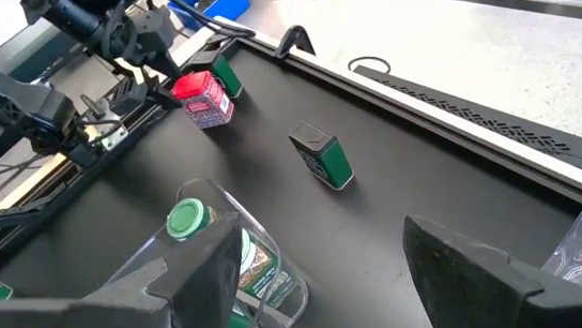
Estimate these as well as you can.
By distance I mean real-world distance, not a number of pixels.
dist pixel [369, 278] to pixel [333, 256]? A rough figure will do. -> I'd say 5 centimeters.
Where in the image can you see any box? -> [202, 95]
